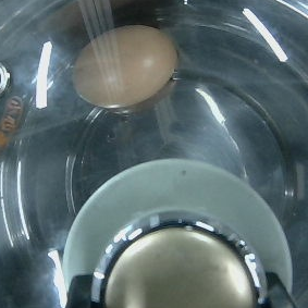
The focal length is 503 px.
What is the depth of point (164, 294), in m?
0.140
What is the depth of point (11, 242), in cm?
26.4
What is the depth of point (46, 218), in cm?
28.4
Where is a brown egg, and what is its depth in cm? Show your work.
Location: (125, 64)
Edge pixels: (78, 90), (172, 43)
Span in the image = √((172 − 78)² + (90 − 43)²) = 105 px
Real span ≈ 5.5 cm
Depth = focal length × real span ÷ span in the image = 503 × 5.5 ÷ 105 = 26.3 cm
